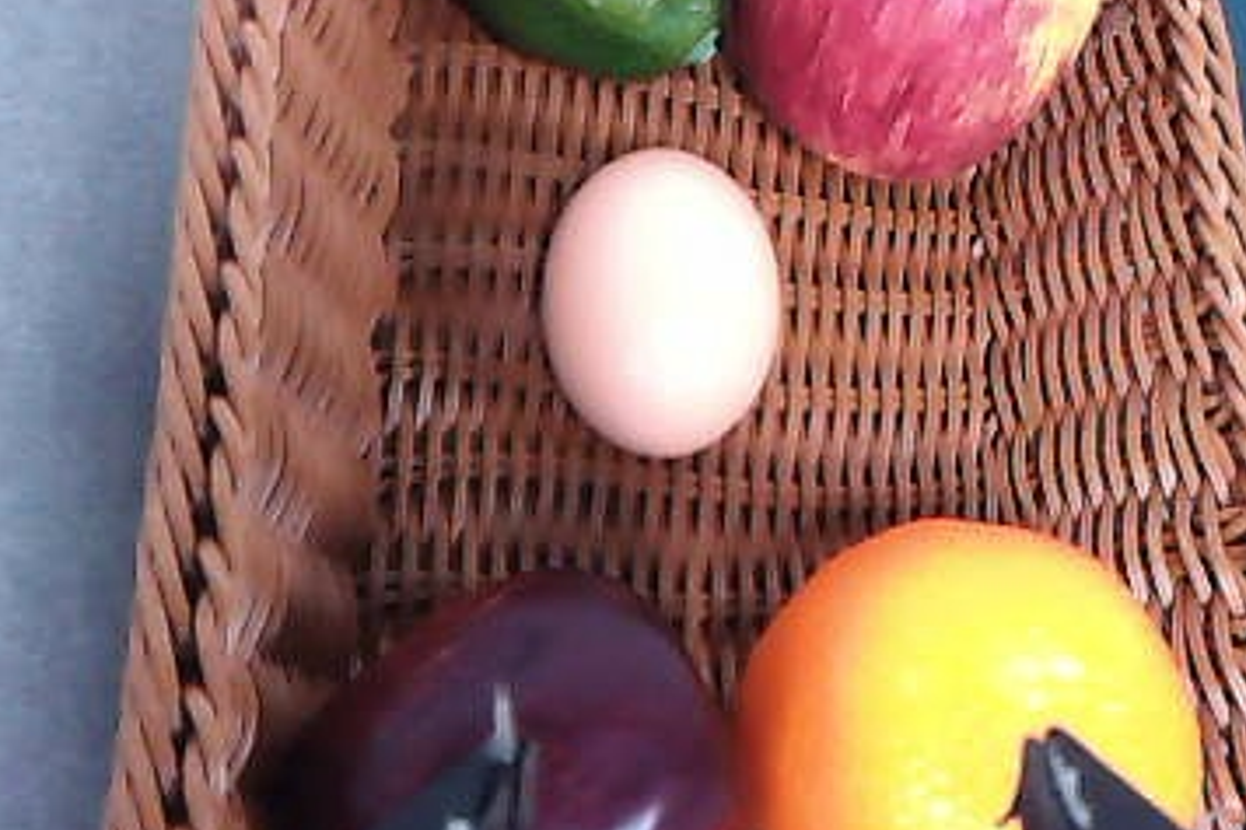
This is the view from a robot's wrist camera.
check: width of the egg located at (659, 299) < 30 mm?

no

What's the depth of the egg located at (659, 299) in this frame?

approx. 278 mm

